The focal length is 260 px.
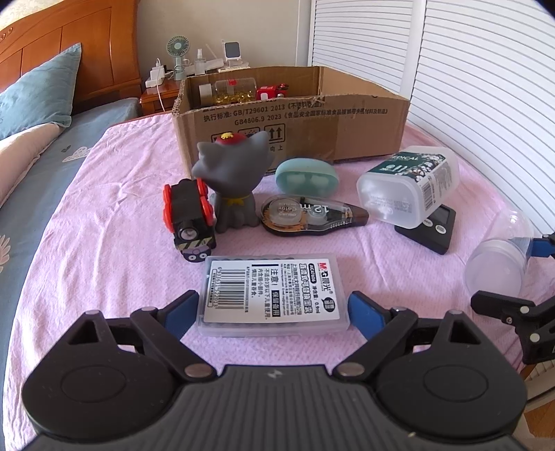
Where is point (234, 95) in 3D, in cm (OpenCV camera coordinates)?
(-6.3, -21.8, 36.5)

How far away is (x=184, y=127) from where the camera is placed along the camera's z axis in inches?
7.56

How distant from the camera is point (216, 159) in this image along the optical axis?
161 millimetres

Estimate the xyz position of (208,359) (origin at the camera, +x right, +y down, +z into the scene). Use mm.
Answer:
(-36, 69, 127)

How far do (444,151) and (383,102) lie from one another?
0.087 metres

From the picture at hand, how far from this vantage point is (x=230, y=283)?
0.151 meters

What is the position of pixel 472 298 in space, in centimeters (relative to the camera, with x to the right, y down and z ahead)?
(14.3, 4.7, 14.0)

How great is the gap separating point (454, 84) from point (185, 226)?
0.638 m

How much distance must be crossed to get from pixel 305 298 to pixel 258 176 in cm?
9.1

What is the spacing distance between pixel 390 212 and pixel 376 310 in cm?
10.6

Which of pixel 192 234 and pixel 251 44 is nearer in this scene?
pixel 192 234

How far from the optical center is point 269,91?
359mm

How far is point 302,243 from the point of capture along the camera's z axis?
190mm

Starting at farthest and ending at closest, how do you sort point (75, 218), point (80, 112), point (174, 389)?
point (80, 112), point (75, 218), point (174, 389)

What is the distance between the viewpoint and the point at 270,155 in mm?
181

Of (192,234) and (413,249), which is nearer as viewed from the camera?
(192,234)

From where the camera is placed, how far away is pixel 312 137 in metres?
0.237

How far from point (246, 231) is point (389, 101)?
20.0 cm

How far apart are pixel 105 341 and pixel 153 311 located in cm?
3.1

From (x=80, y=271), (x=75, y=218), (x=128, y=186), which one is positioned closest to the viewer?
(x=80, y=271)

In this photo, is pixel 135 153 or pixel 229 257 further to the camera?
pixel 135 153

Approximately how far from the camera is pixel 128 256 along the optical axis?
0.178m

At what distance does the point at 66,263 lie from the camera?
6.63 inches
